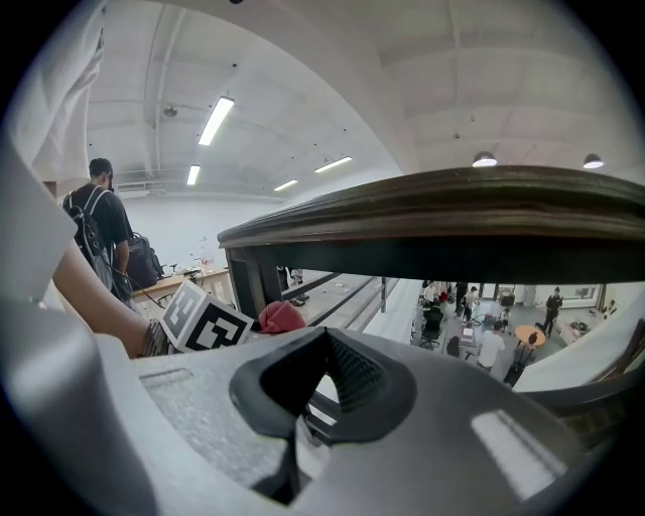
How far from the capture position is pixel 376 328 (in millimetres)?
1242

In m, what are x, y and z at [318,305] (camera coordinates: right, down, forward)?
(-0.111, 0.692, 2.006)

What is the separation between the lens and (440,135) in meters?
2.878

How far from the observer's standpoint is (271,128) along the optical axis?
292.3cm

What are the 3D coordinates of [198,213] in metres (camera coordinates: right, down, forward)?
(-4.415, -1.438, 4.182)

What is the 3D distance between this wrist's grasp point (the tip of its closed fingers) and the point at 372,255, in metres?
0.079

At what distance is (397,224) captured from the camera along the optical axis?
0.116 meters

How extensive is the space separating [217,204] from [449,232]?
6.338 metres

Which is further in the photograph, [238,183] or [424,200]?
[238,183]

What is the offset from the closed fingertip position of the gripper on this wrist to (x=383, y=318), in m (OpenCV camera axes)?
(0.551, 0.565, 1.250)

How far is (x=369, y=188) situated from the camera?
123 mm

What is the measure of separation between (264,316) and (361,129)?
4.705m

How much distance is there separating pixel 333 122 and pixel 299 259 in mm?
4315

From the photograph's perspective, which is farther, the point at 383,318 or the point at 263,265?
the point at 383,318

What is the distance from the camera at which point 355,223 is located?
137 mm

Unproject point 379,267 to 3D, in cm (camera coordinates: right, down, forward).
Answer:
(4.9, 1.2, 13.9)

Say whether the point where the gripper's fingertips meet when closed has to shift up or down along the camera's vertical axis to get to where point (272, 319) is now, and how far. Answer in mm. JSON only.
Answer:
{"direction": "down", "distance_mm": 63}

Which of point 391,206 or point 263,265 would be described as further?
point 263,265

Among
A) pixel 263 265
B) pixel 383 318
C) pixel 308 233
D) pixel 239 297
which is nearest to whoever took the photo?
pixel 308 233

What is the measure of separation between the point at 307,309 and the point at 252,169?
5422 millimetres

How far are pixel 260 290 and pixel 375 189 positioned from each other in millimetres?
277

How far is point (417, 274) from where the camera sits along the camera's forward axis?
0.120 m

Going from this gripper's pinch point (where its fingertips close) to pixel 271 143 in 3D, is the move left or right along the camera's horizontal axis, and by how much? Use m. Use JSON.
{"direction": "left", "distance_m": 1.552}

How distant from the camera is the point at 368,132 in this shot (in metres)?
3.415

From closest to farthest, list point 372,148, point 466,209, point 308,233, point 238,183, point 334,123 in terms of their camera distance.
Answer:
point 466,209 < point 308,233 < point 334,123 < point 372,148 < point 238,183

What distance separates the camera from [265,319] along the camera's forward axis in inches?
10.09

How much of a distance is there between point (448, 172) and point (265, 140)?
478.0 centimetres
